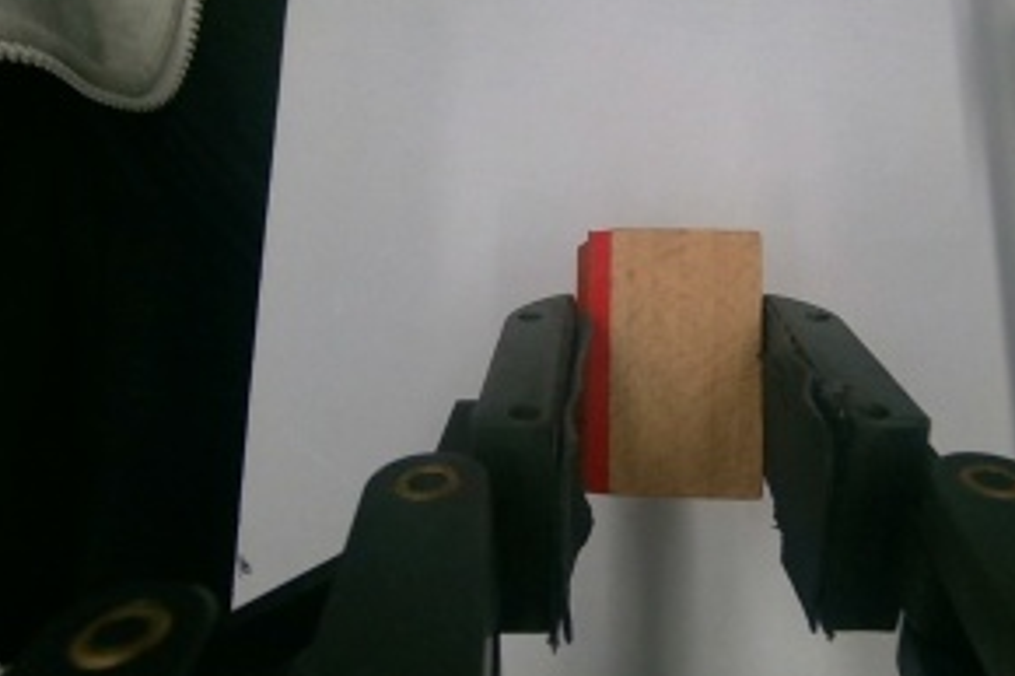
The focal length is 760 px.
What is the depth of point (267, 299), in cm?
14.6
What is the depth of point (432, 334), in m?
0.142
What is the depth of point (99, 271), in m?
0.205
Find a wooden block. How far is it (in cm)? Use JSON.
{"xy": [670, 362], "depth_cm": 8.6}
